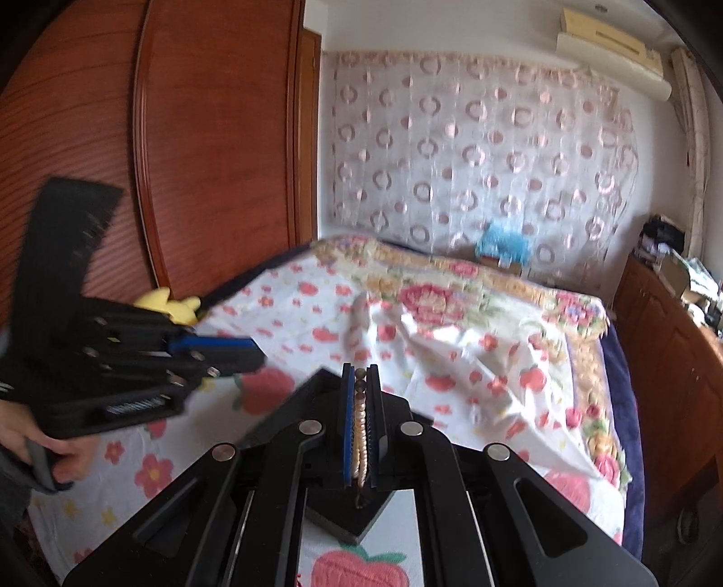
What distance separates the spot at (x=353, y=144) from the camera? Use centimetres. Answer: 182.6 centimetres
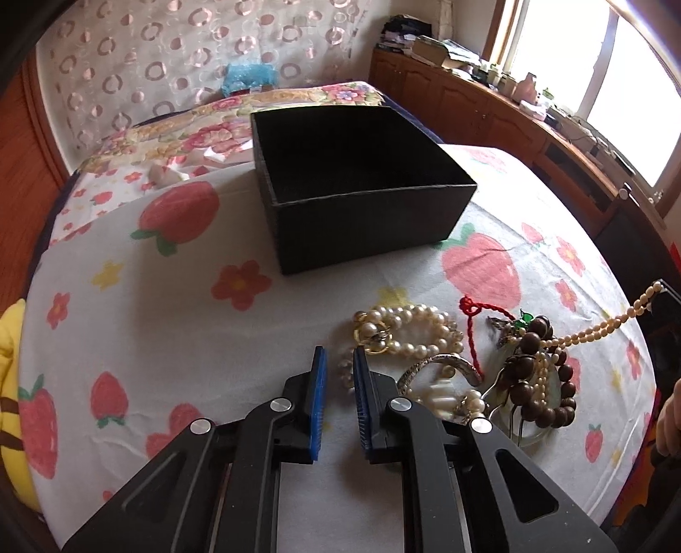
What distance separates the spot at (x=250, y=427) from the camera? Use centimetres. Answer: 6.4 centimetres
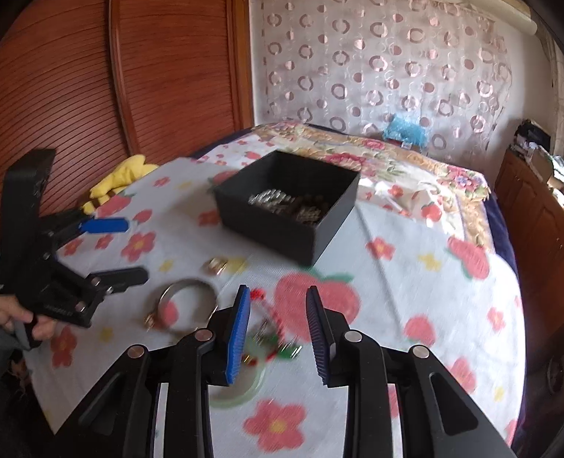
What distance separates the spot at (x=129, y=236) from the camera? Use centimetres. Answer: 26.2 centimetres
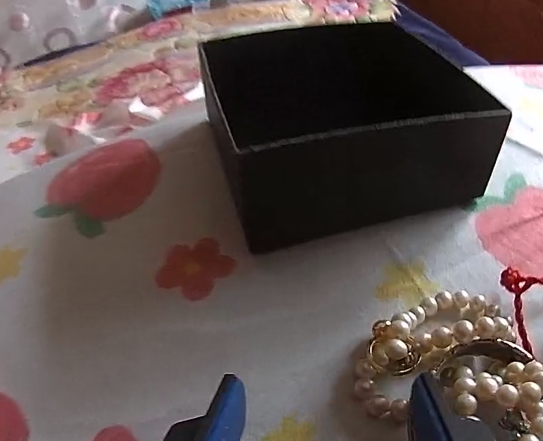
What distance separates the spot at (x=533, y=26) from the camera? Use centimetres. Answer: 116.5 centimetres
